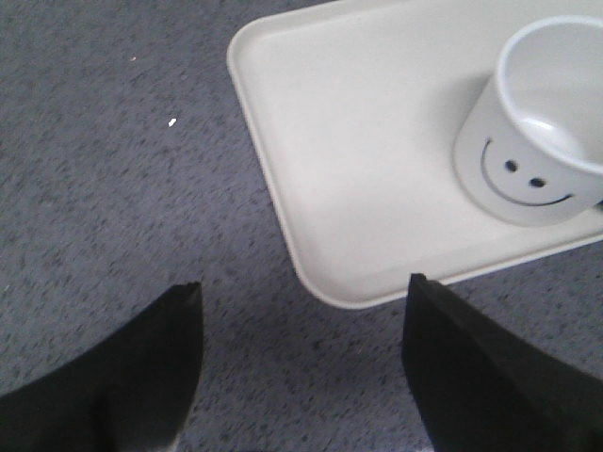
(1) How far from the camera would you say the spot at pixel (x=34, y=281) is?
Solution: 0.272 m
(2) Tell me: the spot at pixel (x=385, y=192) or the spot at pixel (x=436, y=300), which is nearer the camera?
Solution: The spot at pixel (x=436, y=300)
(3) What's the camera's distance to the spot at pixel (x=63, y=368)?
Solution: 0.074 m
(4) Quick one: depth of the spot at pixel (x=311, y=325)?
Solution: 0.266 m
